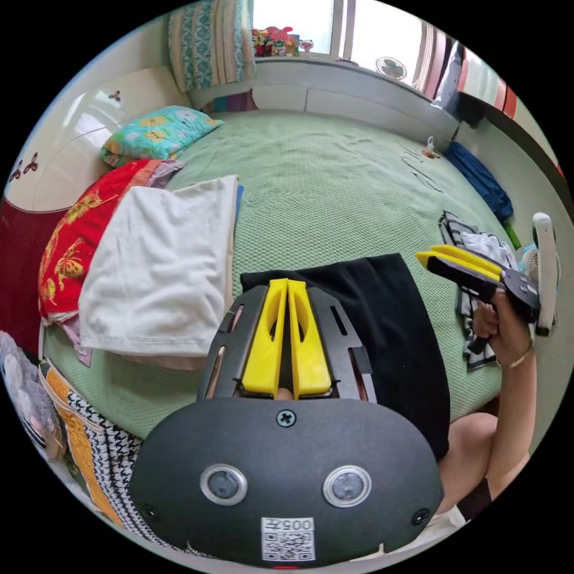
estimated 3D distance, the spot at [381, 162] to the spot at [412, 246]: 0.459 meters
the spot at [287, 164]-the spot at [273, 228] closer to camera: the spot at [273, 228]
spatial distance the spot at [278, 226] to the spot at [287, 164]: 0.284 meters
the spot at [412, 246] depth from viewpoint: 0.331 meters
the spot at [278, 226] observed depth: 0.320 meters
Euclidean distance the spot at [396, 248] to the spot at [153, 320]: 0.458 meters
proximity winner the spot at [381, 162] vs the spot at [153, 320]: the spot at [153, 320]
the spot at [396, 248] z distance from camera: 0.324 meters
